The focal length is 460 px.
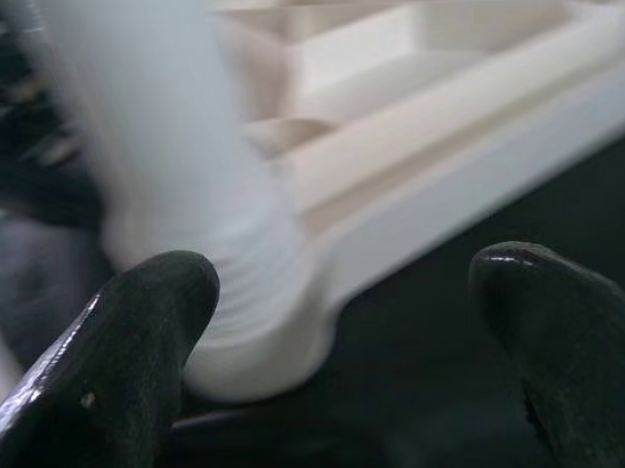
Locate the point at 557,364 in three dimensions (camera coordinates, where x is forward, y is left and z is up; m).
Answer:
(0.075, -0.039, -0.021)

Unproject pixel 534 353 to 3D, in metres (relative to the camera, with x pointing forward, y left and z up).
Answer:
(0.081, -0.038, -0.021)

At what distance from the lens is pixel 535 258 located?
8.4 centimetres

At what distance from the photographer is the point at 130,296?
7.4 cm

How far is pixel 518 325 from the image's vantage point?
85 mm

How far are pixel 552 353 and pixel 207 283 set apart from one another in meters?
0.06

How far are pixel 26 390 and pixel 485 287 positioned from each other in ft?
0.26

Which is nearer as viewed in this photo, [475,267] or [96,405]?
[96,405]

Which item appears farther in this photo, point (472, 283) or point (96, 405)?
point (472, 283)

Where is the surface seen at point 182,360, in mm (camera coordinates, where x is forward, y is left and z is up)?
(83, 23, -23)

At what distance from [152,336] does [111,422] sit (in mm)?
14

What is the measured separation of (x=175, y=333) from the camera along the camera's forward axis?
8.0 cm

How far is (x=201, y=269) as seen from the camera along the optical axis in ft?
0.30

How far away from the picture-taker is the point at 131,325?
70 millimetres

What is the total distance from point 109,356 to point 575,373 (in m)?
0.07

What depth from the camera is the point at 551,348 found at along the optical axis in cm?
7.7

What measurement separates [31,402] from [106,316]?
15mm

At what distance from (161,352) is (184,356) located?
0.01m

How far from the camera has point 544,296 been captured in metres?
0.08

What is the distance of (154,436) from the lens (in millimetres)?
71
